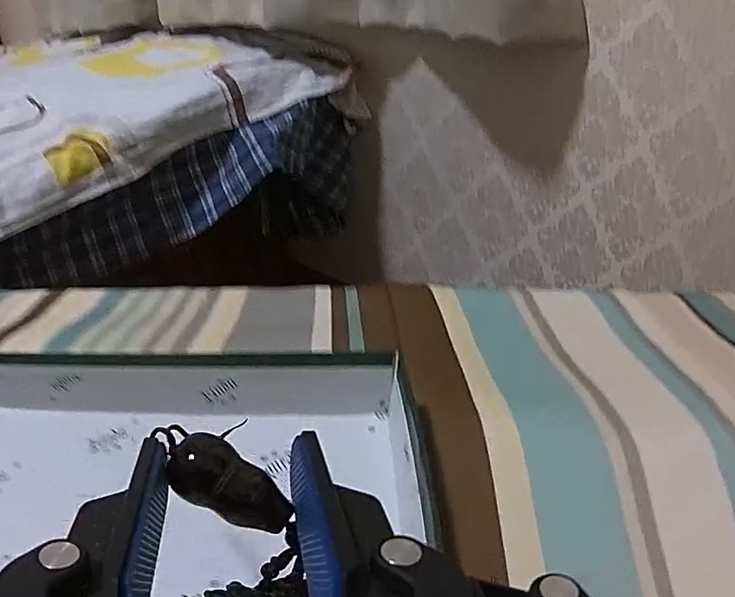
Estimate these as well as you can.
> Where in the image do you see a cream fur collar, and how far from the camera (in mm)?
no cream fur collar in view
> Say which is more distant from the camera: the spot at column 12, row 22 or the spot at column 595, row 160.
the spot at column 12, row 22
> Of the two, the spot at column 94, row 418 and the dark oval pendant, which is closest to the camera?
the dark oval pendant
